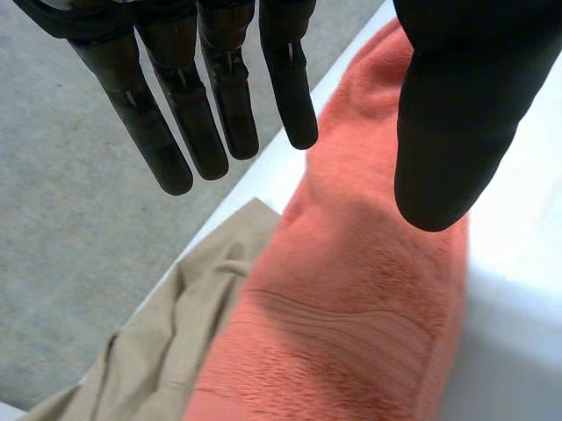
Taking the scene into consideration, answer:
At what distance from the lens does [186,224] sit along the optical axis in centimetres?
63.2

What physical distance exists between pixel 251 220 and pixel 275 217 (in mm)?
40

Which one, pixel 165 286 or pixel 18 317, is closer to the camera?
pixel 165 286

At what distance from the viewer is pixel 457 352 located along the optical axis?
0.150 m

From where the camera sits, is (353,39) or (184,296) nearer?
(184,296)

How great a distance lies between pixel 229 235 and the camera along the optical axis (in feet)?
1.311

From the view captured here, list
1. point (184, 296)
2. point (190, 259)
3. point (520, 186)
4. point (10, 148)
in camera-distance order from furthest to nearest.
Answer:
point (10, 148) > point (190, 259) > point (184, 296) > point (520, 186)

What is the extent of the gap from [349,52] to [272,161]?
1.046 feet

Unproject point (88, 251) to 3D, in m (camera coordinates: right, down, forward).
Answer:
(-0.320, 0.063, 0.566)

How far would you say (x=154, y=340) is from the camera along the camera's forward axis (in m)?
0.311

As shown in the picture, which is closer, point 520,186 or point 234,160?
point 520,186

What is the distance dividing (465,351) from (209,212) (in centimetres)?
54.8

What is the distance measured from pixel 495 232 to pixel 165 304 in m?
0.307

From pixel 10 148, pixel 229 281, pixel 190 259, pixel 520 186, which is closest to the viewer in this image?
pixel 520 186

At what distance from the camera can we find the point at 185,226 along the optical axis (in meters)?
0.632

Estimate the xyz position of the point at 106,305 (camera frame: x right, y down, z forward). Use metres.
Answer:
(-0.299, 0.158, 0.585)

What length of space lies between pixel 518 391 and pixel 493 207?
3.83 inches

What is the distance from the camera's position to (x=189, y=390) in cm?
23.0

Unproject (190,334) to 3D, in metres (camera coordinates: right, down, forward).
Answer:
(-0.071, 0.095, 0.269)

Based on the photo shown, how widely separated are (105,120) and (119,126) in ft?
0.074

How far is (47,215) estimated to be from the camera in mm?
539

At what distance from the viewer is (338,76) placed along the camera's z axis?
0.631 metres

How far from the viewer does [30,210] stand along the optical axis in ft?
1.733
